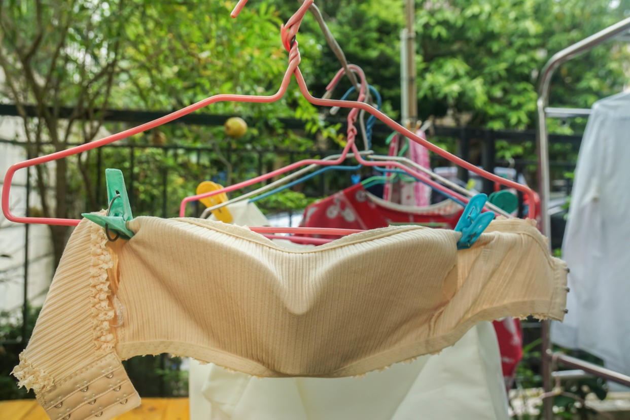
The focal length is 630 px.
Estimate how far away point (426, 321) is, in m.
0.540
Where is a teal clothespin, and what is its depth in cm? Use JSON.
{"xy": [114, 207], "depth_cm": 49.2}
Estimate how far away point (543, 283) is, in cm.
55.6
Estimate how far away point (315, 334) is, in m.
0.504
